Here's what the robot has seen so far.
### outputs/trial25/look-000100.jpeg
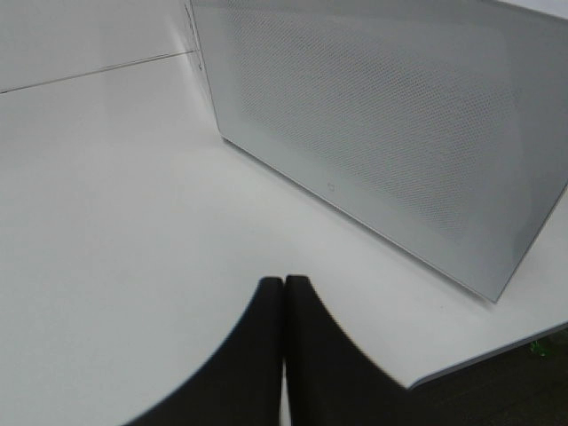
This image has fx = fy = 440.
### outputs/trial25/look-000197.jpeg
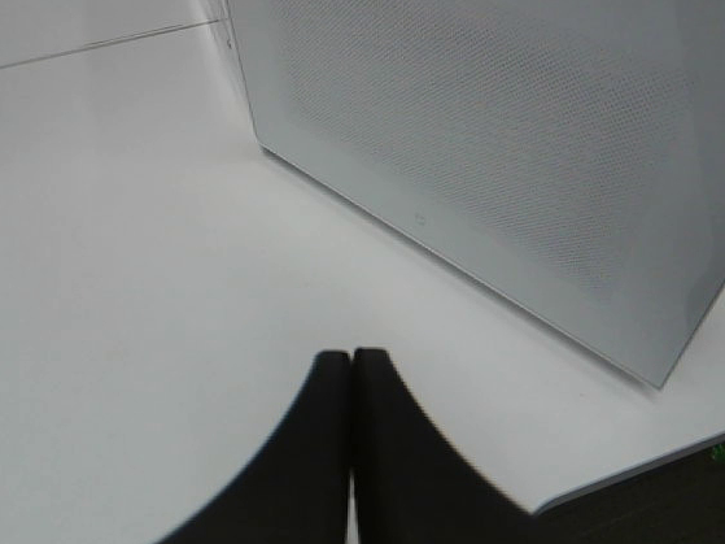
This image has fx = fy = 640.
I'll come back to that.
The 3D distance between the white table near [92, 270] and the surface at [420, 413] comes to 43.4cm.
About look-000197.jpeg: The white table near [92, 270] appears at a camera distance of 47.3cm.
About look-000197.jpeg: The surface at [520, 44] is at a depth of 27.7cm.
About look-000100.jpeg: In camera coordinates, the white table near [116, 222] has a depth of 47.5cm.
